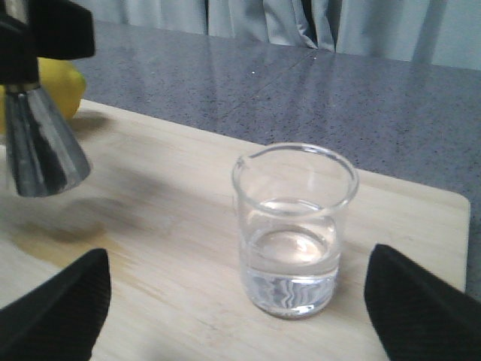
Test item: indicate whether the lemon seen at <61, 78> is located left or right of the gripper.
left
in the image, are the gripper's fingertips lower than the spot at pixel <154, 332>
no
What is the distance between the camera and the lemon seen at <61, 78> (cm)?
27.4
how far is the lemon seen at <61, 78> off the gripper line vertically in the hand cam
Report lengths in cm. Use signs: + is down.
-4.0
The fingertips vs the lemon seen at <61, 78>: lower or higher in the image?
lower
